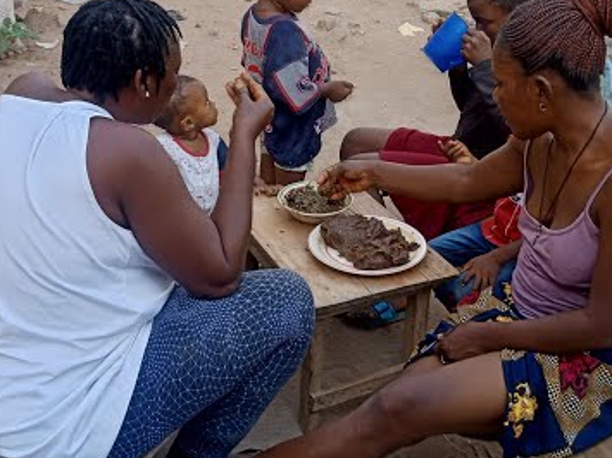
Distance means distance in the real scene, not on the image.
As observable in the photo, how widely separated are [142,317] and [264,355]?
0.36 metres

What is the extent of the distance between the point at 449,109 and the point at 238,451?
3.56m

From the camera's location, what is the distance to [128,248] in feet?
7.08

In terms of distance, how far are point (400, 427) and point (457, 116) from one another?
3695mm

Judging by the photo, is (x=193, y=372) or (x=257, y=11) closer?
(x=193, y=372)

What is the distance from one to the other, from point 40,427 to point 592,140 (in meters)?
1.54

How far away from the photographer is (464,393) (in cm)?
239

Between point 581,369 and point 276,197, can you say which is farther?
point 276,197

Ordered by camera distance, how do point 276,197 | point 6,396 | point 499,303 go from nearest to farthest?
point 6,396 → point 499,303 → point 276,197

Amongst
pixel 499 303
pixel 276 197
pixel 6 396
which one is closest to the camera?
pixel 6 396

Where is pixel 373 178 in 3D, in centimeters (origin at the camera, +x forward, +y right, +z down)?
(320, 24, -18)

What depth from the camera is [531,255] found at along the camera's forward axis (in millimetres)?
2581

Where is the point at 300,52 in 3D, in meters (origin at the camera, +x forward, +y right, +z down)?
(3.82, -0.02, -0.75)

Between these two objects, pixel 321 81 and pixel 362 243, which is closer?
pixel 362 243

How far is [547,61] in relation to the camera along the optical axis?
2.24 metres

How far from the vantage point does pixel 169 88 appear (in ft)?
7.51

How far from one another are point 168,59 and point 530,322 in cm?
117

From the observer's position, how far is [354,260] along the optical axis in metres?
3.02

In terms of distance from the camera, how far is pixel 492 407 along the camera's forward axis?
2.38 meters

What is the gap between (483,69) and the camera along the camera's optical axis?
11.9 feet

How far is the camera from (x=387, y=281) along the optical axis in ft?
9.72

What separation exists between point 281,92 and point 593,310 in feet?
6.33

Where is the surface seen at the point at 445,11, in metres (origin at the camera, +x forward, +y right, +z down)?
(7.57, 1.19, -1.86)
